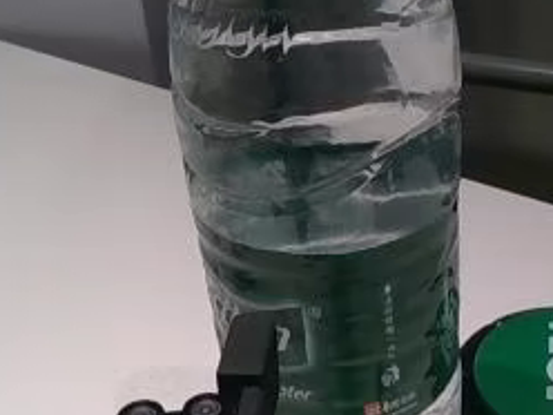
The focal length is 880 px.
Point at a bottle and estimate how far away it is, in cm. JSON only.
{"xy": [313, 12], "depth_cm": 15.1}
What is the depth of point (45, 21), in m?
0.621
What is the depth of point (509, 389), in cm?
26.3
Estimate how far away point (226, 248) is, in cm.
17.2
